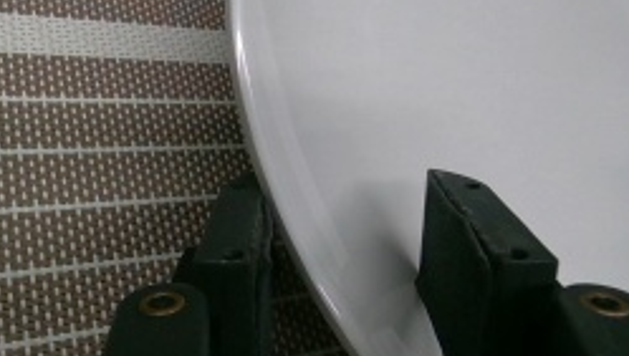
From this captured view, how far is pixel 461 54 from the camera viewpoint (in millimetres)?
150

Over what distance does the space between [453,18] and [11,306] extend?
0.421 feet

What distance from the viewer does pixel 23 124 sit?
0.366ft

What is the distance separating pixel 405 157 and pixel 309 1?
0.124 feet

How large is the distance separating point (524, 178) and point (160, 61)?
0.098 meters

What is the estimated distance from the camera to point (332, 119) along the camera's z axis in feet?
0.344

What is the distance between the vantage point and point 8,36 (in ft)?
0.392

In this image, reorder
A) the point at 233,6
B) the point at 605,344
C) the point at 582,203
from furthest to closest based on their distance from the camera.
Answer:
1. the point at 582,203
2. the point at 233,6
3. the point at 605,344

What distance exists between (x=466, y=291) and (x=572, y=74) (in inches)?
4.85

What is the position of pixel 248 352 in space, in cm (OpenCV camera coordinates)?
(-0.9, 2.3, 7.3)

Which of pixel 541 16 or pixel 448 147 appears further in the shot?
pixel 541 16

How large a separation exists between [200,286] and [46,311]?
44 millimetres

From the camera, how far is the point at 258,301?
74mm

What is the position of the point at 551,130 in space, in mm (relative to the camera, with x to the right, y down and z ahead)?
(70, -14, 162)

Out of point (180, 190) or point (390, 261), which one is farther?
point (180, 190)

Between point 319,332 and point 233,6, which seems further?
point 319,332

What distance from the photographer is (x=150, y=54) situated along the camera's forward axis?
13.4cm

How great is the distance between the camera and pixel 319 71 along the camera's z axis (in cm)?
10.8

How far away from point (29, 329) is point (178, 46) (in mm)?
76

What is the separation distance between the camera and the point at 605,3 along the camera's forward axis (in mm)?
193

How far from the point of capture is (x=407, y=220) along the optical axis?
0.351ft

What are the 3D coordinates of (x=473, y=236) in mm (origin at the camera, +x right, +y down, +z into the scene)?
(23, 8, 78)

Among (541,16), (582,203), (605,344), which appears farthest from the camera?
(541,16)
